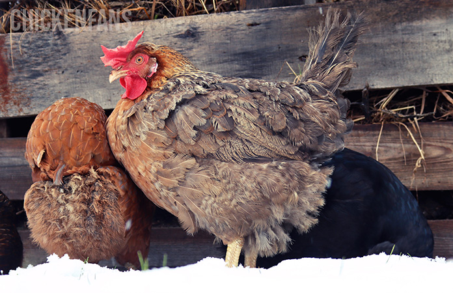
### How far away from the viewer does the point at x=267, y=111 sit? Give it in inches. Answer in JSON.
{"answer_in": 26.4}

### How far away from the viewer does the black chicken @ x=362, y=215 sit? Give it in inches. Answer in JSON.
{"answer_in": 29.4}

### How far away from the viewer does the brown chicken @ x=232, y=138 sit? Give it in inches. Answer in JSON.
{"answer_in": 26.3}

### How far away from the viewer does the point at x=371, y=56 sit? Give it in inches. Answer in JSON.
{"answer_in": 33.6}

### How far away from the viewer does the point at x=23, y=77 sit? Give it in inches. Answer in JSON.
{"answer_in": 34.8}

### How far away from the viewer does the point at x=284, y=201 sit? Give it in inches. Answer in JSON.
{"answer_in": 25.9}

